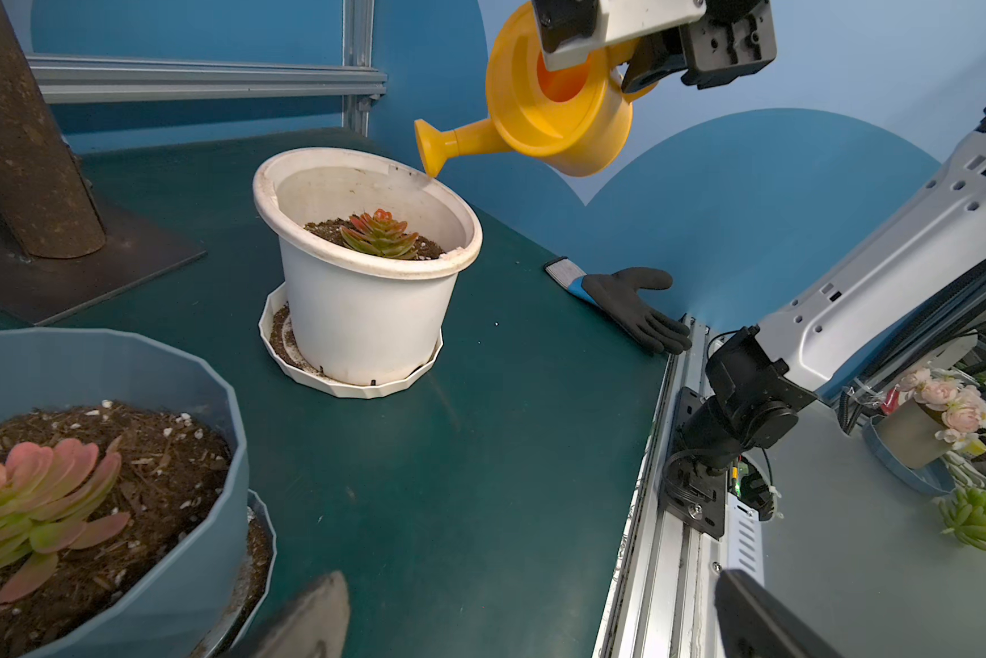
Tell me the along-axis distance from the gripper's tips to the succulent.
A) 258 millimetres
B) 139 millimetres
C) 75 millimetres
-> A
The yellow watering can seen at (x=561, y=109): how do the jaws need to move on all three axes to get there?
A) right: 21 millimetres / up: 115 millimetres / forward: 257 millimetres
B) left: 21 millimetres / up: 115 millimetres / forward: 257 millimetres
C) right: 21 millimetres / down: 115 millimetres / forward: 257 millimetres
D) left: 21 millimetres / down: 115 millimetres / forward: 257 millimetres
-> A
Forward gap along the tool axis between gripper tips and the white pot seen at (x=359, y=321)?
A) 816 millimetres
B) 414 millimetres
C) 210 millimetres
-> C
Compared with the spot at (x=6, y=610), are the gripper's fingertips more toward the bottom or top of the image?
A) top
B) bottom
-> A
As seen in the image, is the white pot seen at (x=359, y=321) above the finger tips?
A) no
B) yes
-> B
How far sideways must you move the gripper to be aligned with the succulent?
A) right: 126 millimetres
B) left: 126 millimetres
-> B
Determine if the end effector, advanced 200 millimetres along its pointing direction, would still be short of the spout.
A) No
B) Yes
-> B
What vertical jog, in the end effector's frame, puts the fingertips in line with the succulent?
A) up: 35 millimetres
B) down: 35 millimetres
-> A
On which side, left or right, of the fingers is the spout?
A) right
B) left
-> B
